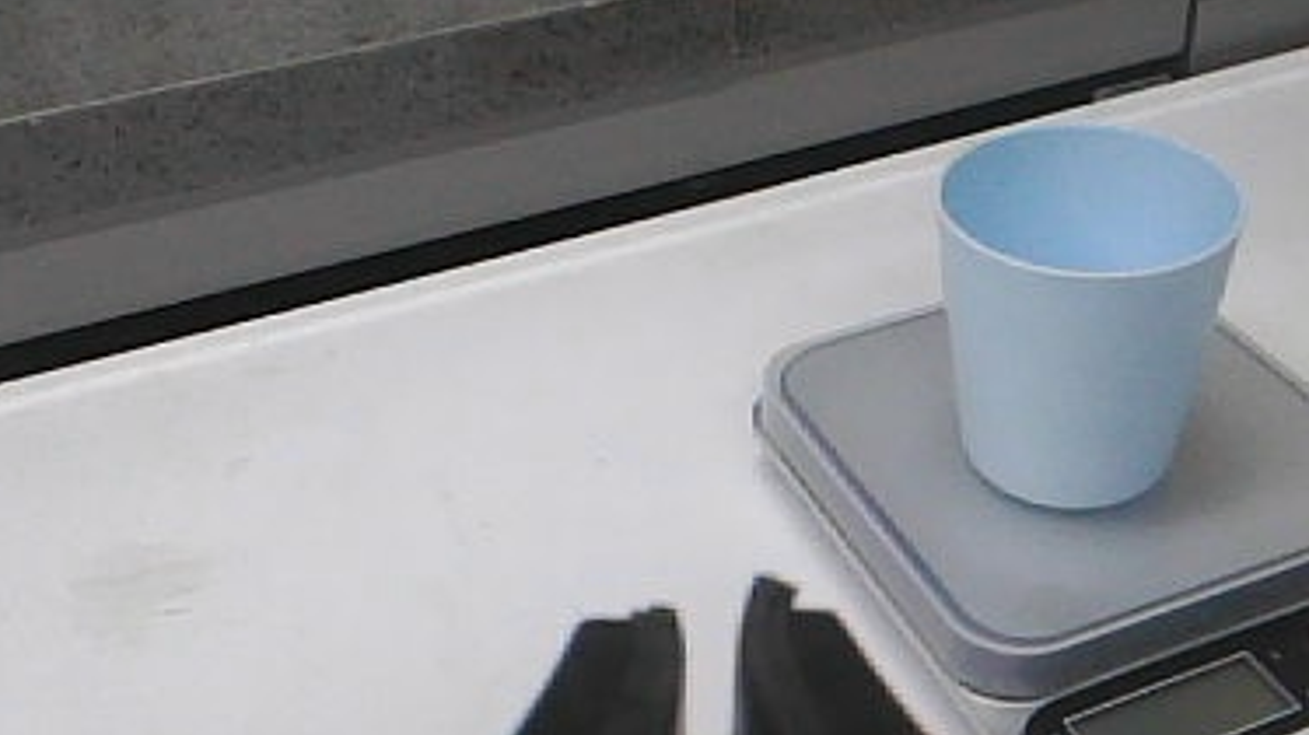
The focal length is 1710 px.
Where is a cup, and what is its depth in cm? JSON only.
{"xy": [1090, 239], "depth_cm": 46.1}
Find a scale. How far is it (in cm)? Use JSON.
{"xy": [1191, 666], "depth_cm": 42.9}
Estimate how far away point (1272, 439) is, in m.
0.480
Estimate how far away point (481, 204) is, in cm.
64.7
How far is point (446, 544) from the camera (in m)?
0.516
